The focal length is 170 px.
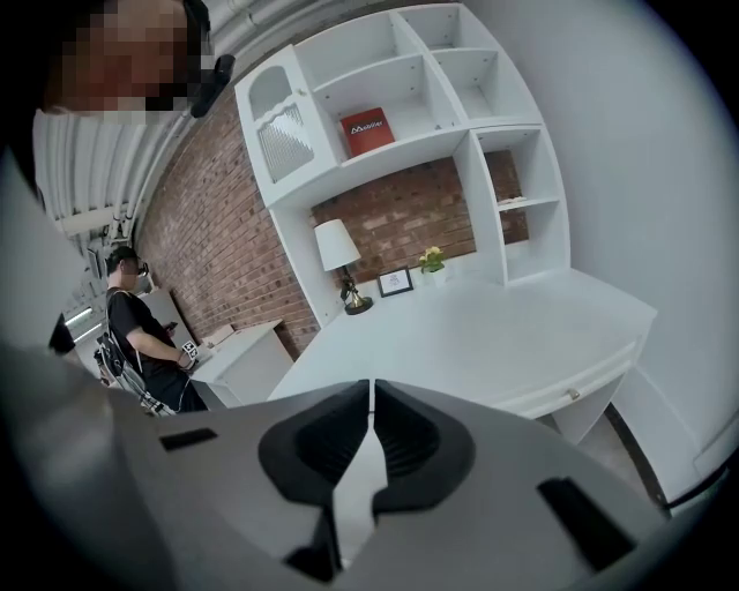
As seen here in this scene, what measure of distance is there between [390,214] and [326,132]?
45.4 cm

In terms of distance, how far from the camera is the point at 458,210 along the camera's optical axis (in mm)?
728

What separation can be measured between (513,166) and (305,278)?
3.516ft

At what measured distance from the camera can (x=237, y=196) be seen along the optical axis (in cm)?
88.9

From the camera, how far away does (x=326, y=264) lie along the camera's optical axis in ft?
2.225

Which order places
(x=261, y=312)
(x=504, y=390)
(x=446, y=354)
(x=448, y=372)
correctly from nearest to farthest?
(x=504, y=390) < (x=448, y=372) < (x=446, y=354) < (x=261, y=312)

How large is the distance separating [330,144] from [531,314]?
0.739 metres

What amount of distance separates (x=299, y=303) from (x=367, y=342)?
73.9 cm

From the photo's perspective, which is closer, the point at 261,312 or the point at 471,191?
the point at 471,191

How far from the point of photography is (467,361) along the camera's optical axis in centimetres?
31.8

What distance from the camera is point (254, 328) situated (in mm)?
1196

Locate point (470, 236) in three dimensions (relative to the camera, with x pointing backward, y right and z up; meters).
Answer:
(-0.761, 0.470, 0.275)

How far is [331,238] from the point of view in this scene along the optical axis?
2.124 feet

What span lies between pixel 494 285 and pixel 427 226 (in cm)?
40.7

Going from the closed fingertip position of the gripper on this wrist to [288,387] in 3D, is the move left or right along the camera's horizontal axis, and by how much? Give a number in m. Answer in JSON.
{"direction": "left", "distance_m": 0.222}

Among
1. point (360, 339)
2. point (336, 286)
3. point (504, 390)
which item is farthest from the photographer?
point (336, 286)

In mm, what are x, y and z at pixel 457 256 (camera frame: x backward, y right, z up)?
(-806, 418, 179)

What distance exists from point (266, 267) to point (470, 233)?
1.200 meters

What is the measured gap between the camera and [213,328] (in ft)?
4.786

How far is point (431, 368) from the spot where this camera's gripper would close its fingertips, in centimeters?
28.5

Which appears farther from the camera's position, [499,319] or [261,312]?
[261,312]

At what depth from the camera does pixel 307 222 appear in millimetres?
786

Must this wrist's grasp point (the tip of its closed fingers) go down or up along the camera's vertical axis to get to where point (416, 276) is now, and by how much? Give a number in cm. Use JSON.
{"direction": "up", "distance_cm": 13.0}

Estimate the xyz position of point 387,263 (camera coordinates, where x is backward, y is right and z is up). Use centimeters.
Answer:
(-88.7, 7.5, 15.0)

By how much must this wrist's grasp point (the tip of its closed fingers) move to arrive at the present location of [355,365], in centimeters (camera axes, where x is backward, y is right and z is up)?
(-32.2, -3.8, -13.1)

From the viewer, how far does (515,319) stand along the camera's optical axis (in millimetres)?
365

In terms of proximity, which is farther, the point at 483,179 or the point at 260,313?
the point at 260,313
